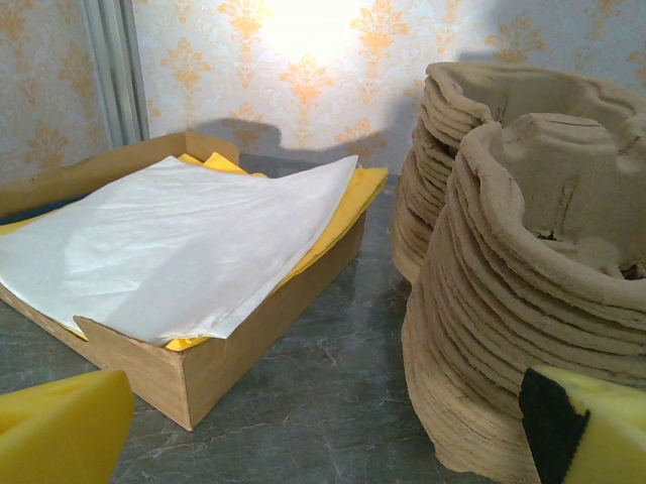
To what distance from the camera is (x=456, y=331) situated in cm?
13.8

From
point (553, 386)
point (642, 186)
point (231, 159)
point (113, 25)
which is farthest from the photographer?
point (113, 25)

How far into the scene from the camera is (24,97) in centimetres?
35.4

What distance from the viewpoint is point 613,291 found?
0.311 ft

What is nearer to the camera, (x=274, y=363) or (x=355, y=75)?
(x=274, y=363)

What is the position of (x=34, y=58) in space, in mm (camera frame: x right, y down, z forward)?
(-257, -167, 357)

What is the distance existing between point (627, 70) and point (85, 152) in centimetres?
58.8

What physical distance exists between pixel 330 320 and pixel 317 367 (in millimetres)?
42

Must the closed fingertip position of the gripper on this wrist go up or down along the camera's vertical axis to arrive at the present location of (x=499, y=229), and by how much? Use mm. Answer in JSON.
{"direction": "up", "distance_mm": 38}

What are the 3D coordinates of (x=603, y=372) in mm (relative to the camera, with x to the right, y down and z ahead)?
(79, 36, 109)

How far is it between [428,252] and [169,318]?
0.128 meters

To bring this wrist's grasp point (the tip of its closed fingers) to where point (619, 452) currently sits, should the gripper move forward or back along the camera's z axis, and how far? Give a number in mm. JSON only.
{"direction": "back", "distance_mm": 30}

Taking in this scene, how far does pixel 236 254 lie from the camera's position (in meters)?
0.245

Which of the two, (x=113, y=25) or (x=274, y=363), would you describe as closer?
(x=274, y=363)

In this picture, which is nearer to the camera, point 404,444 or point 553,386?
point 553,386

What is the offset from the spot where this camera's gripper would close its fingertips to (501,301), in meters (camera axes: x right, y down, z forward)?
(0.053, -0.017, 0.023)

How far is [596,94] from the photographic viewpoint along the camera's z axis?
22.1 centimetres

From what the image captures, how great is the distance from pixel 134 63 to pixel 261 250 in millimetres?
358

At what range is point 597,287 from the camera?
96mm

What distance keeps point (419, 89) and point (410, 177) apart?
245 mm

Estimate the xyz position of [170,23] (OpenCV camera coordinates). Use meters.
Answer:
(-0.165, -0.245, 0.440)

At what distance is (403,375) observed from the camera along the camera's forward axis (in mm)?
239

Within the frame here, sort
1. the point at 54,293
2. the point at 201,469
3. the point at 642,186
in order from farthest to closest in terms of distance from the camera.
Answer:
the point at 54,293, the point at 201,469, the point at 642,186

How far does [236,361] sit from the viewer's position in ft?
0.688

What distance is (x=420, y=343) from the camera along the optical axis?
16.8 centimetres

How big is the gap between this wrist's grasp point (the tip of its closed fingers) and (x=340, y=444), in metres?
0.126

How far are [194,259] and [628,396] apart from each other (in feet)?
0.714
